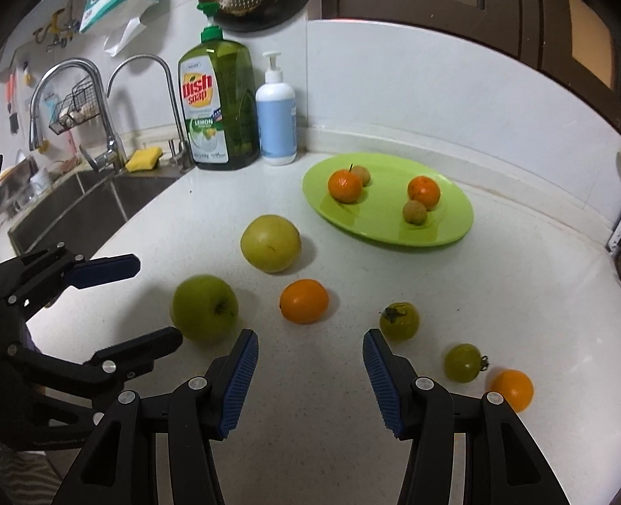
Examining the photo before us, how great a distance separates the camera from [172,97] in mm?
343

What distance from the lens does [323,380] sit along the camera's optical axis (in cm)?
15.4

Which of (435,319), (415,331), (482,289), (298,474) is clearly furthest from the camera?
(482,289)

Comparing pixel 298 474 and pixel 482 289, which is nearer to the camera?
pixel 298 474

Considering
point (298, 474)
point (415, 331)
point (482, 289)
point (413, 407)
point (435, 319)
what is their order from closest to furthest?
point (413, 407), point (298, 474), point (415, 331), point (435, 319), point (482, 289)

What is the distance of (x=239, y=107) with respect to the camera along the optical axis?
1.065ft

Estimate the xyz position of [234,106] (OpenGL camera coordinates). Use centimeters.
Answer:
(-11.1, 21.6, -31.7)

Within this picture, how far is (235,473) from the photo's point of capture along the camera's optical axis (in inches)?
4.11

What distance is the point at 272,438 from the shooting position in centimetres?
12.4

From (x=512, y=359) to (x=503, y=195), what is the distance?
326 mm

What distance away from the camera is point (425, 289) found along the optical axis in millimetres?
209

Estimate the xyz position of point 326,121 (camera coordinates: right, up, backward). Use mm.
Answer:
(28, 231, -404)

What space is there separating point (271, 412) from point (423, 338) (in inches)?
4.86

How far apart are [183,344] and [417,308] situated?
19.2 centimetres

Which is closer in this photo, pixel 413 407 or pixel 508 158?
pixel 413 407

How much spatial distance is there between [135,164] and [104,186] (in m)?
0.13

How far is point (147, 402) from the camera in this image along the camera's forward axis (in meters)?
0.06

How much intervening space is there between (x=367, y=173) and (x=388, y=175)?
0.05 m

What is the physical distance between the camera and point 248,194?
1.083 feet

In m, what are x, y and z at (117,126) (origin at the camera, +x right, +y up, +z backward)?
(-0.581, 0.392, -0.533)

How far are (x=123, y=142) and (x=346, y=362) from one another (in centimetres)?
81.8

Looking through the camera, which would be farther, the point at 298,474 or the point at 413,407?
the point at 298,474

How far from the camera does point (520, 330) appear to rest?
0.554 feet
